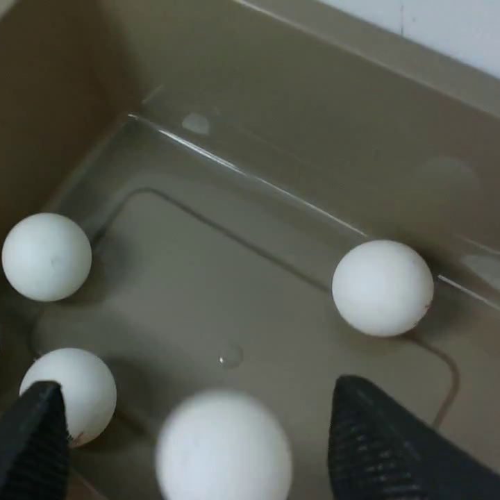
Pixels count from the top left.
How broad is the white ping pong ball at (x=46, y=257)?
~3.9 cm

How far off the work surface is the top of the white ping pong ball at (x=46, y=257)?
~4.0 cm

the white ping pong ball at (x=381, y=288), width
~3.9 cm

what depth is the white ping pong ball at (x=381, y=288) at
~25.1 cm

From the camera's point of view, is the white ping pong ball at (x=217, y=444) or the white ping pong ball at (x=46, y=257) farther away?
the white ping pong ball at (x=46, y=257)

